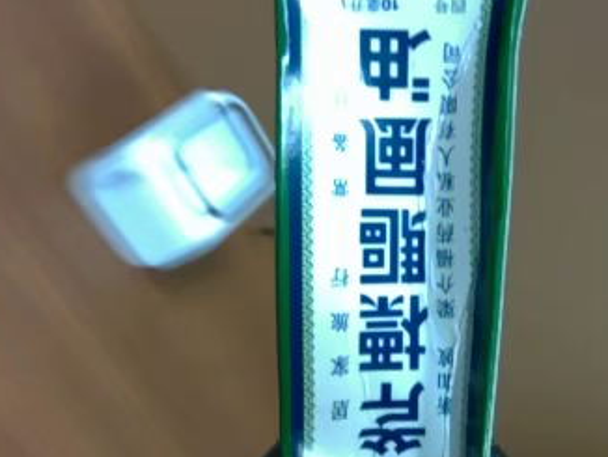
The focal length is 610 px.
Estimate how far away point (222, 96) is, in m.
0.483
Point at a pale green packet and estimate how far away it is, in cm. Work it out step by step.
Location: (400, 8)
Endpoints: (278, 245), (506, 245)
Span in the image = 506 - 278 = 228 px
Real span: about 2.8 cm
Depth = focal length * real span / span in the image = 610 * 2.8 / 228 = 7.5 cm
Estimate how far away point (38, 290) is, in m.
0.379
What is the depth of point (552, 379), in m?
0.654
